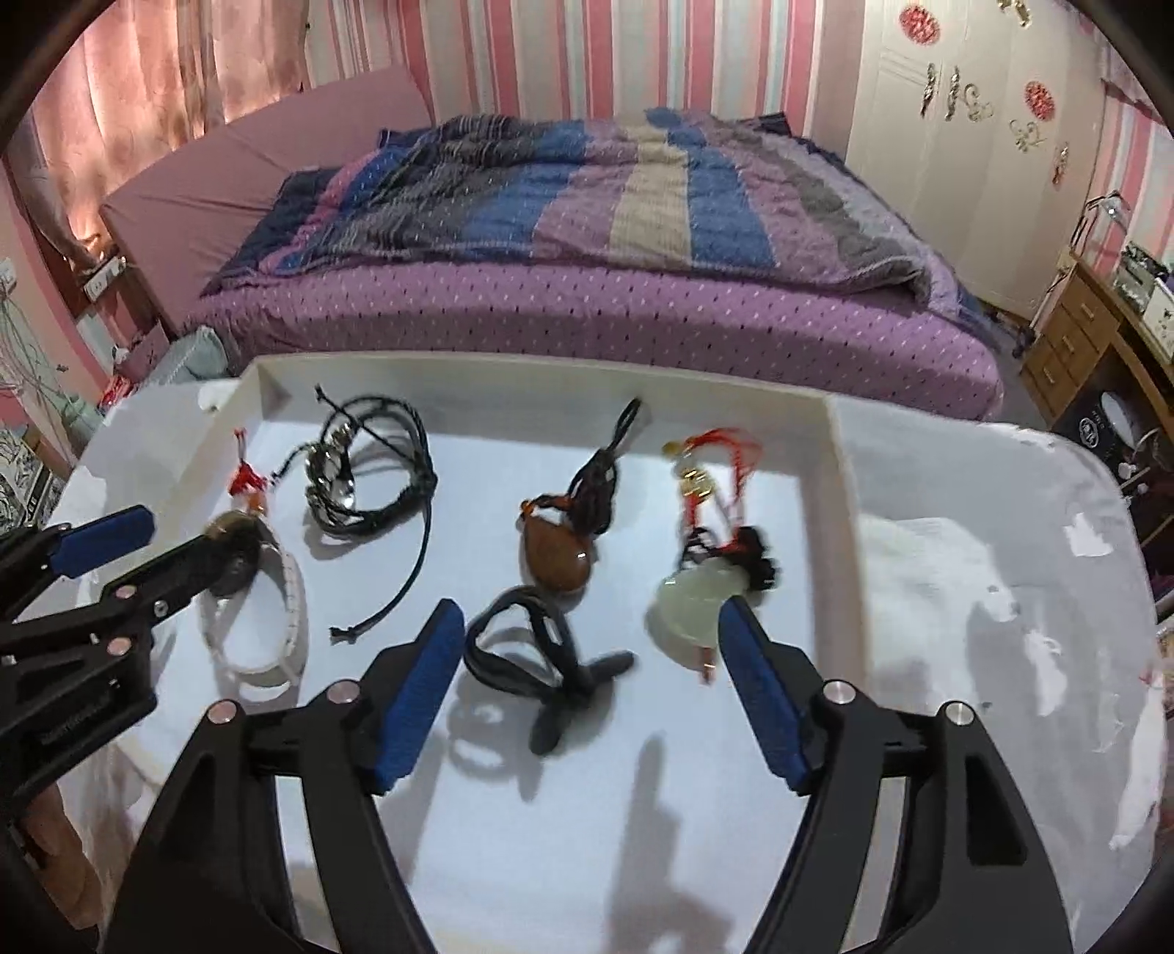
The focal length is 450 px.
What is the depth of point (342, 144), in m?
1.353
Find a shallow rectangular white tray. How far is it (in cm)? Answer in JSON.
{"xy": [654, 833], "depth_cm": 12.2}
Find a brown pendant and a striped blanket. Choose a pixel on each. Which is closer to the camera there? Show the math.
Brown pendant: at (556, 551), depth ≈ 17.5 cm
Striped blanket: at (670, 190), depth ≈ 95.3 cm
Depths: 17.5 < 95.3
Closer: brown pendant
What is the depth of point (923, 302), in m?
0.720
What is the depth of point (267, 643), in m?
0.158
